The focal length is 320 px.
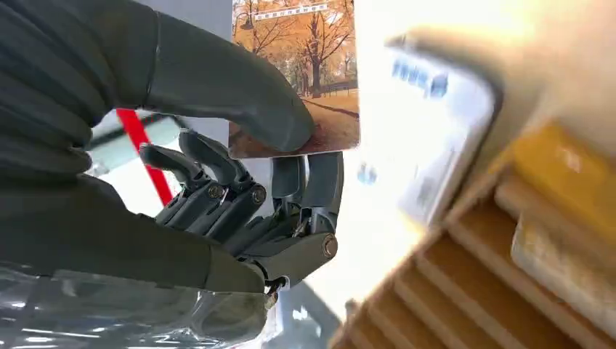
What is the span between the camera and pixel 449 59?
0.635 ft

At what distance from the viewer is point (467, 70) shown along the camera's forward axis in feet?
0.62

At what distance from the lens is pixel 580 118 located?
159 mm

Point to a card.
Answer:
[295, 73]

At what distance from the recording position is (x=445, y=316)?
0.20 metres

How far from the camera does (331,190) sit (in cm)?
14.4
